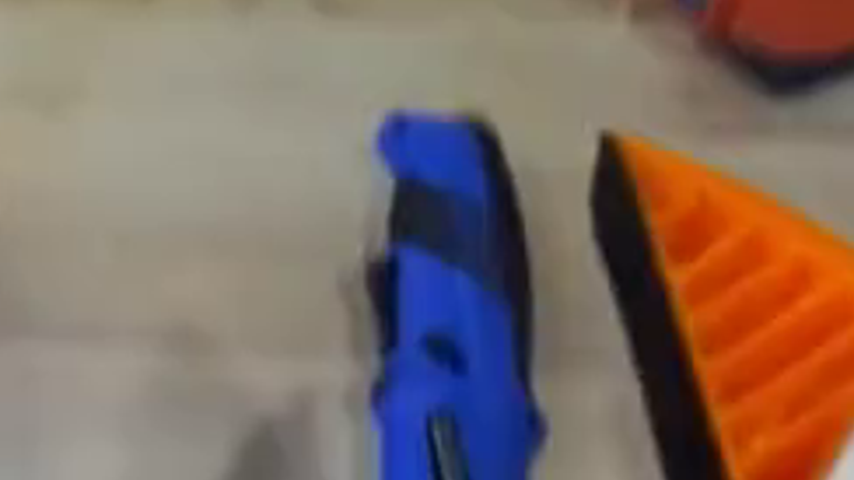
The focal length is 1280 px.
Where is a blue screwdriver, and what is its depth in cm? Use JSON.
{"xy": [449, 278], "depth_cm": 41.9}
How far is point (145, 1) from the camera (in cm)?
50.5
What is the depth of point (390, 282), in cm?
42.8
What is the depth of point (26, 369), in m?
0.45
